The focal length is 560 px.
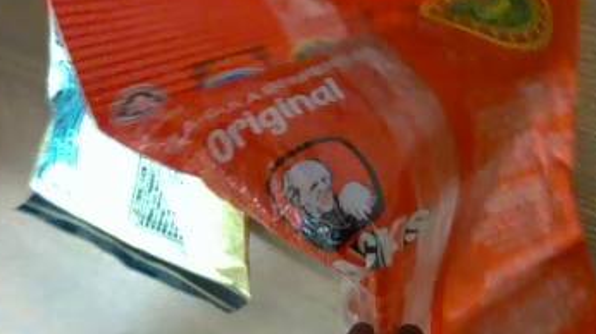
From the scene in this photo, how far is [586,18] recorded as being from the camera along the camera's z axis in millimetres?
144

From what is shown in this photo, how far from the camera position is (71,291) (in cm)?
38.8

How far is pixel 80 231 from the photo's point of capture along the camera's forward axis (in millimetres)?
284

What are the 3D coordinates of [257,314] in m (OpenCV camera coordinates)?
(-0.018, 0.070, 0.274)

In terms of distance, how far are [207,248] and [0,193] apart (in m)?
0.25

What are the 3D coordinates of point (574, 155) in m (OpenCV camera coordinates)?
(0.082, -0.003, 0.156)

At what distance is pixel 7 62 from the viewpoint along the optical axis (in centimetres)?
35.7

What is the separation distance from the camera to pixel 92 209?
264mm

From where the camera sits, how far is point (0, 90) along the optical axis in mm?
372

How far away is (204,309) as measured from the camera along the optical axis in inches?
11.81

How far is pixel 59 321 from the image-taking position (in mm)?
411

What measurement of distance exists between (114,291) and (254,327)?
0.11m

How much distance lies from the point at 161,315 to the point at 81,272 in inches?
2.93

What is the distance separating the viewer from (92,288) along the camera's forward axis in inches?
14.55

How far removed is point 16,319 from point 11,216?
94mm

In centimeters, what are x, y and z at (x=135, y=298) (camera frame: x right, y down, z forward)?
(-9.1, 7.5, 34.1)
